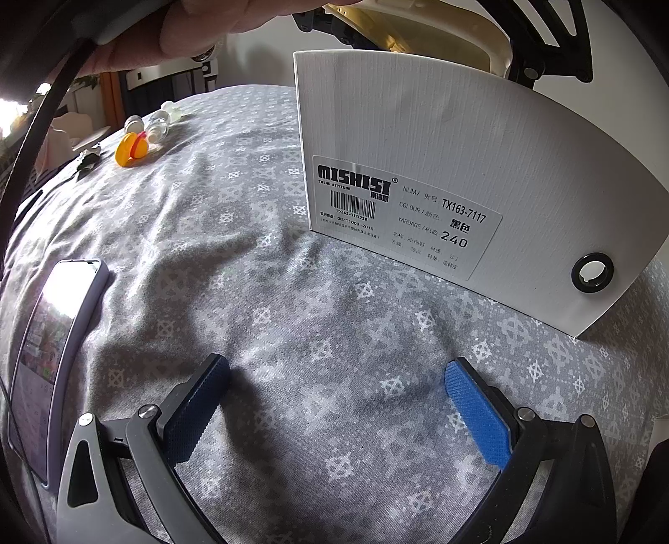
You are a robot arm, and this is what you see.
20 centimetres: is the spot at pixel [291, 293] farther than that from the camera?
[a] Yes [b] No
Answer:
b
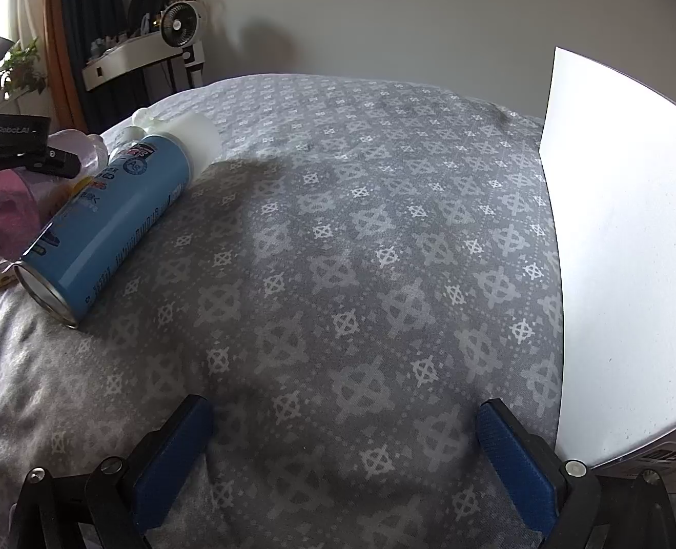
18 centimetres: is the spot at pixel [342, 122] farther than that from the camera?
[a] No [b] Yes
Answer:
b
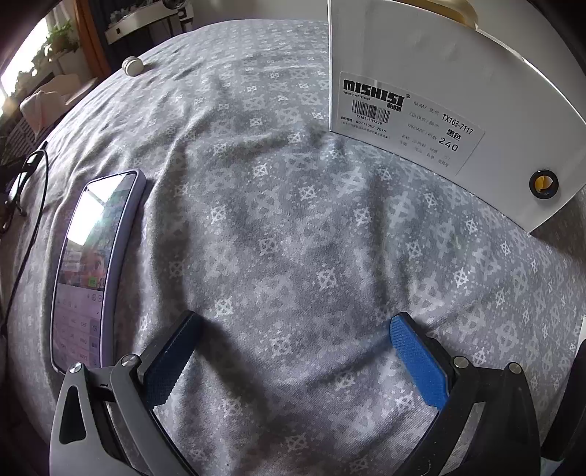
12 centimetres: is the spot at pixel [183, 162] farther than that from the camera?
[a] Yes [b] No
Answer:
a
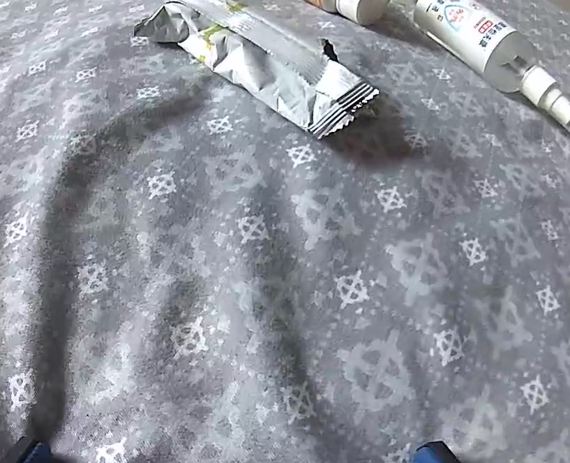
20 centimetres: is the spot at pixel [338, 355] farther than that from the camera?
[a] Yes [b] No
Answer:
b
